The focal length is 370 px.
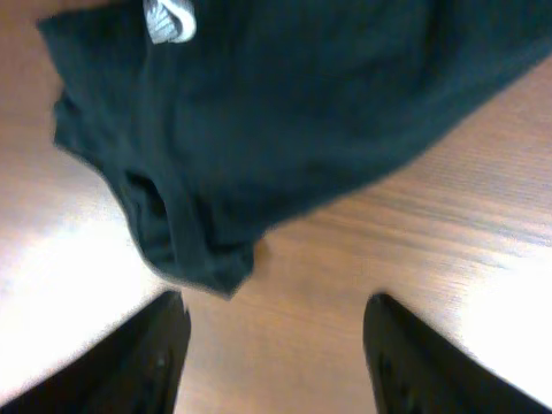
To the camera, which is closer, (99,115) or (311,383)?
(99,115)

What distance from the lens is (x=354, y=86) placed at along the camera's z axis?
0.568ft

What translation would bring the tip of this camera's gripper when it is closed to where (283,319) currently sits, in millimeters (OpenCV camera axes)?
(6, 42, 160)

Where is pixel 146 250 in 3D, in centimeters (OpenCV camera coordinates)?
(-8.3, 2.8, 24.1)

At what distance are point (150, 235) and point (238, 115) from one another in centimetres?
10.0

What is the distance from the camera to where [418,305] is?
22.6cm

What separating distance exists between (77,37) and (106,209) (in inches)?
4.51

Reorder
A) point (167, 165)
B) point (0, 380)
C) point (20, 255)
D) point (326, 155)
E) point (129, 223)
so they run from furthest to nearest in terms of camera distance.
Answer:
point (0, 380) → point (20, 255) → point (129, 223) → point (167, 165) → point (326, 155)

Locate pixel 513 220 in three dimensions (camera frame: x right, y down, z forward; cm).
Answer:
(12.6, 0.7, 19.7)

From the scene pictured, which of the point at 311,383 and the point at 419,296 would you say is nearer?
the point at 419,296

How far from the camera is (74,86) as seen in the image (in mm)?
215

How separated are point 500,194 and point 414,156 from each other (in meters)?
0.052

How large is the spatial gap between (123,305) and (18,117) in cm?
15.6

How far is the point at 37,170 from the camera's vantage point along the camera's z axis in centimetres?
27.2

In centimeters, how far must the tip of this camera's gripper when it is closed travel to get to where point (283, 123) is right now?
11.7

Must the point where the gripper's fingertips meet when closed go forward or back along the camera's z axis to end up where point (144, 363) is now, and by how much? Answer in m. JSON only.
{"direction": "back", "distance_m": 0.028}

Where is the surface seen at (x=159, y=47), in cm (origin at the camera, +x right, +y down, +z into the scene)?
(-5.9, -8.0, 18.7)

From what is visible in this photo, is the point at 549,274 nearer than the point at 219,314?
Yes

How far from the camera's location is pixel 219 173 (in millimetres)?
204

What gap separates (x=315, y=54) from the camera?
176mm

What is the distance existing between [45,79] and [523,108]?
28.5 centimetres

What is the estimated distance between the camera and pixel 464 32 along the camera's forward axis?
158mm

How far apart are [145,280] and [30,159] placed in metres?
0.122

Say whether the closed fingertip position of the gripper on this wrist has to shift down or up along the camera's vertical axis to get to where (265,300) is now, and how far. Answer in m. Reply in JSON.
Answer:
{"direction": "down", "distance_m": 0.029}

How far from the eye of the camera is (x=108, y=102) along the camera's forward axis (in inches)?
8.18

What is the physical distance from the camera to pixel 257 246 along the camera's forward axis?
9.58 inches

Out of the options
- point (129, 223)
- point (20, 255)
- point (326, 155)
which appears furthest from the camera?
point (20, 255)
